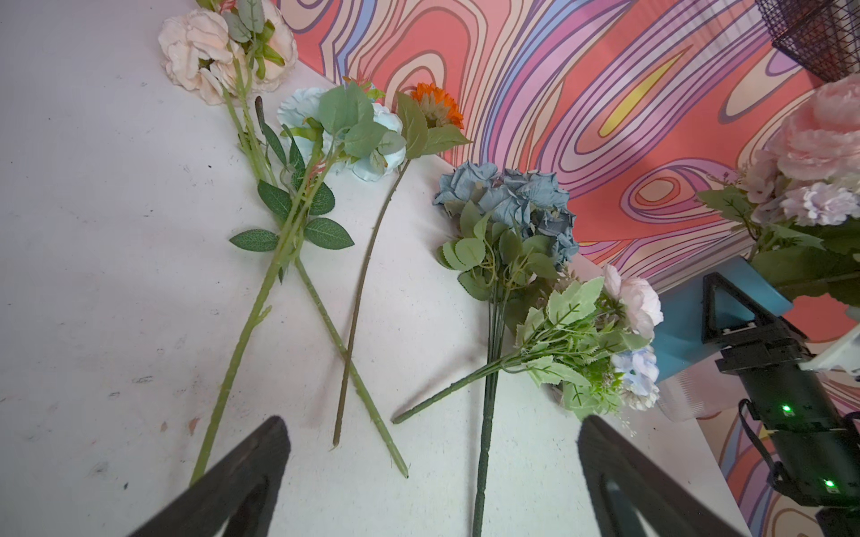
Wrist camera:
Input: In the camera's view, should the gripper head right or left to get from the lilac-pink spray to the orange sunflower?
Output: left
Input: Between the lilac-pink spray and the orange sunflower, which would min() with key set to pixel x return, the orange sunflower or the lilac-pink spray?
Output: the orange sunflower
